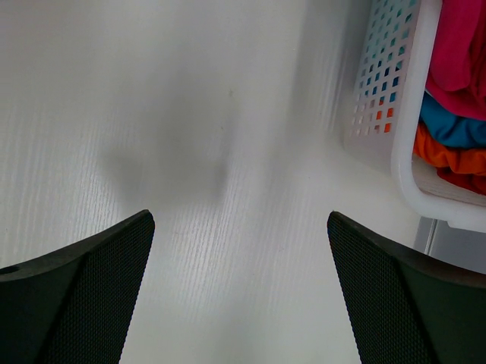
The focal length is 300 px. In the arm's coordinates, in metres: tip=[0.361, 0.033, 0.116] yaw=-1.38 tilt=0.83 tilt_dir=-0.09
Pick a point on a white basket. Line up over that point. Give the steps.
White basket: at (402, 26)
Spot straight below the gripper: (204, 193)
Error right in the picture ≈ 0.121 m
Error up in the picture ≈ 0.119 m
Picture right, in the arm's axes = (cos(yaw), sin(yaw)) = (cos(-1.38), sin(-1.38)) = (0.190, -0.982)
Picture up, in the arm's axes = (-sin(yaw), cos(yaw)) = (0.982, 0.190)
Move = error right × picture right + error up × picture up = 0.121 × (0.190, -0.982) + 0.119 × (0.982, 0.190) = (0.140, -0.096) m
New position = tip + move = (0.361, 0.033) + (0.140, -0.096) = (0.501, -0.063) m
Distance to move = √(0.140² + (-0.096)²) = 0.170 m
Already lined up (within 0.02 m)? 0.170 ≥ 0.02, so no
